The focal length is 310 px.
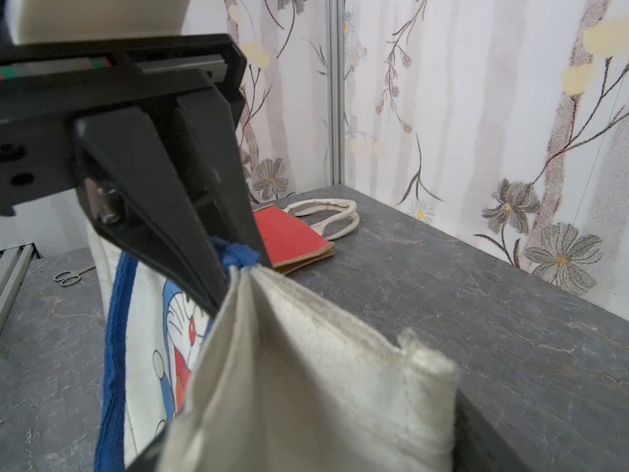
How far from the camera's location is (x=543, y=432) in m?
0.291

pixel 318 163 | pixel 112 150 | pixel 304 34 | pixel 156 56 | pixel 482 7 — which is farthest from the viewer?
pixel 318 163

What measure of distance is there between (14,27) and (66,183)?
0.049 m

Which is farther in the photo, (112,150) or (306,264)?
(306,264)

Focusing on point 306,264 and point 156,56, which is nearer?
point 156,56

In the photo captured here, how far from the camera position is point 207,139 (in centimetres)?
11.9

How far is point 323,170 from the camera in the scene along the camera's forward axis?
0.925m

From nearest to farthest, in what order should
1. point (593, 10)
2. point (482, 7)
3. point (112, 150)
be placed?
point (112, 150) → point (593, 10) → point (482, 7)

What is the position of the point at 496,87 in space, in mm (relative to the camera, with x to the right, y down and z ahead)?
(304, -230, 514)

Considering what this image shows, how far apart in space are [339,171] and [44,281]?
2.316 feet

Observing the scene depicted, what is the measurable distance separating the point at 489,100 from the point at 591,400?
429 millimetres

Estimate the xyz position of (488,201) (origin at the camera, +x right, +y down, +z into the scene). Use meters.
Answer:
(0.320, -0.060, 0.570)

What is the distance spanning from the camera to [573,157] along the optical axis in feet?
1.458

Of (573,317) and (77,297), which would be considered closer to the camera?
(573,317)

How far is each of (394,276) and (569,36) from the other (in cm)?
39.5

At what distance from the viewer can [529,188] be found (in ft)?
1.656

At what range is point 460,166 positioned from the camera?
1.976ft

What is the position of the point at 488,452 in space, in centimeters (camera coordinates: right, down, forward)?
(3.8, 4.4, 6.9)

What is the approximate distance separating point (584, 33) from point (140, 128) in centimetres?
55.4

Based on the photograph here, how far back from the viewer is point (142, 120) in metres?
0.106

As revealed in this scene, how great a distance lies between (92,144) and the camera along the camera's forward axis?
0.098 meters

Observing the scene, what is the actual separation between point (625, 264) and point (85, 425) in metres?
0.675

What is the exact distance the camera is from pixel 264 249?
0.121 metres
